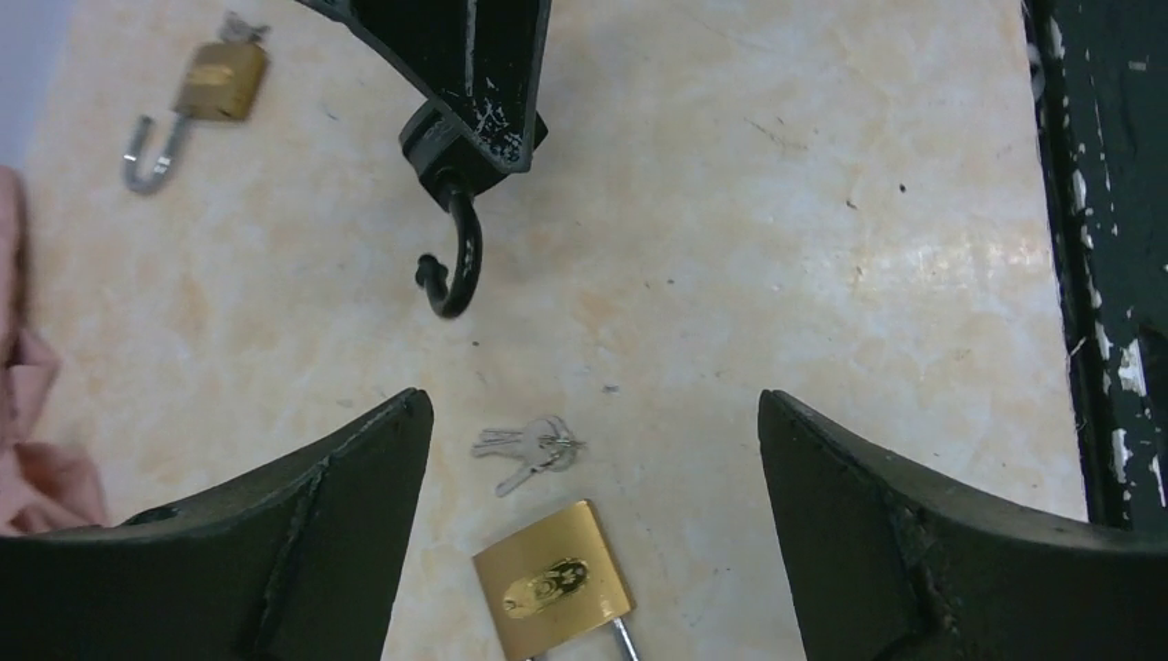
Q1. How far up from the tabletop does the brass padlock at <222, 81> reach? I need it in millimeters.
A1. 17

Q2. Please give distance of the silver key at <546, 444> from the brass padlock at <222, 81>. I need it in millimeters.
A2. 338

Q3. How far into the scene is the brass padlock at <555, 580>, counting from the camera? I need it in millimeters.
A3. 228

